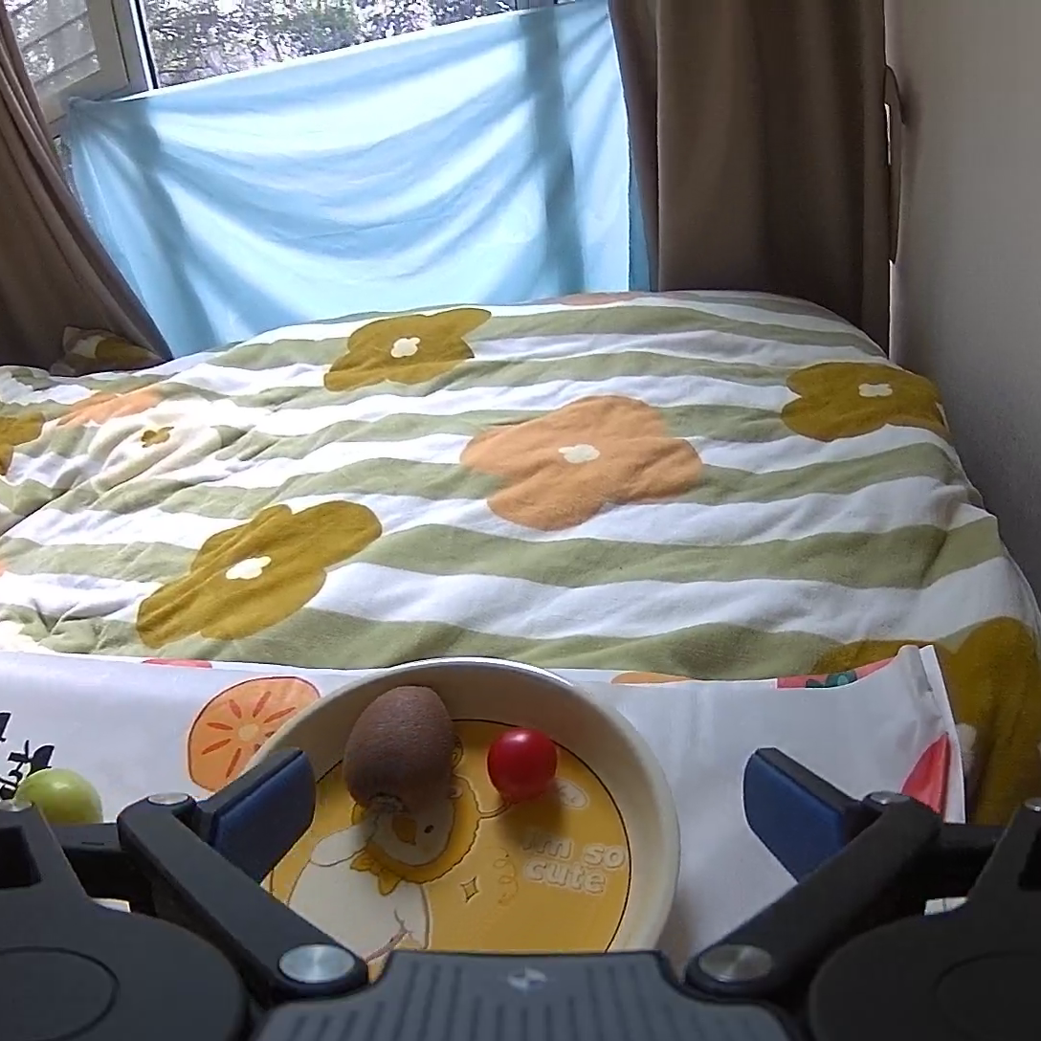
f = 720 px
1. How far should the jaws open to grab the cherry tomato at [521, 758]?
roughly 3.1 centimetres
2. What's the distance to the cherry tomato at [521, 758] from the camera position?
roughly 30.7 centimetres
